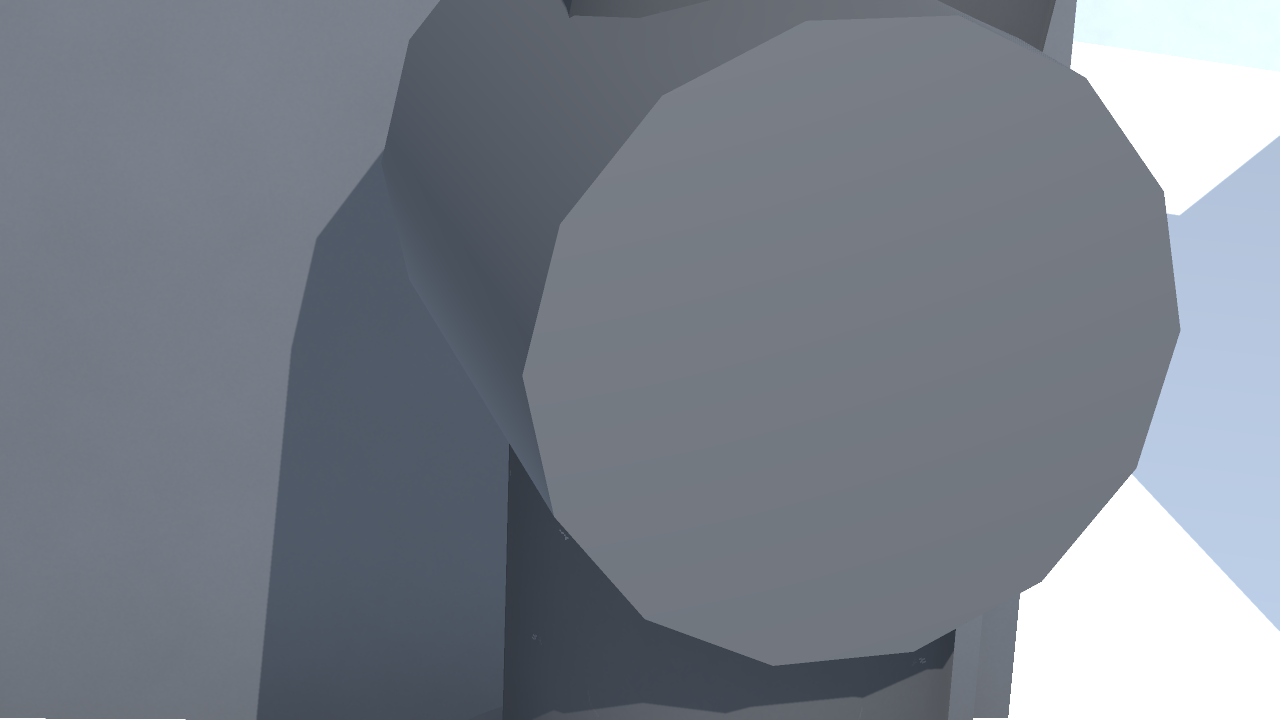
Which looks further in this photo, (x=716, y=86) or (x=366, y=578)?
(x=366, y=578)

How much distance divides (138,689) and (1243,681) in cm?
24.7

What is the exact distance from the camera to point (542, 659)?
1.430ft

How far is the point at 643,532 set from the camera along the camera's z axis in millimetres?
387

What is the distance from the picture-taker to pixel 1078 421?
1.312 ft

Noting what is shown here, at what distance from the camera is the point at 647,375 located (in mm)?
378

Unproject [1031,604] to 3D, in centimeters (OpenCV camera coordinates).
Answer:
(9.4, 5.9, 65.1)

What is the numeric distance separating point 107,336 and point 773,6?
21.8 cm

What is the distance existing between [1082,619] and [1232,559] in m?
0.058

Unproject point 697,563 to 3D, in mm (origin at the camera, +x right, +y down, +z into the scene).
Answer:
(8, 29, 391)

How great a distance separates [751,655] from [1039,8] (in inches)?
4.15

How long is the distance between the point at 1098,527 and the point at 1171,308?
1.003ft

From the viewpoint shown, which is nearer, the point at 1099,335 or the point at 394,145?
the point at 1099,335

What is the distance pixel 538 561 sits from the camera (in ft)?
1.418

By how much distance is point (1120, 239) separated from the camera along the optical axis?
1.284ft

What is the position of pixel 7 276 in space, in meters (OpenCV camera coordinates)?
(-0.127, -0.017, 0.543)

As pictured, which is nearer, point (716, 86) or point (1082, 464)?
point (716, 86)

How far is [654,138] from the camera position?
0.367 m

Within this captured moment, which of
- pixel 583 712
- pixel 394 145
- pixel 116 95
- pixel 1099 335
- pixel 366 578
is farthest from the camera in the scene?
pixel 366 578

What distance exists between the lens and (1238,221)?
96.0cm

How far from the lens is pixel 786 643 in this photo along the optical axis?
399 millimetres

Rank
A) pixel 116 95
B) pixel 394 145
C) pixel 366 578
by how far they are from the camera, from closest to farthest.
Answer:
pixel 394 145 < pixel 116 95 < pixel 366 578

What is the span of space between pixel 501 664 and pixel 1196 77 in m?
0.668
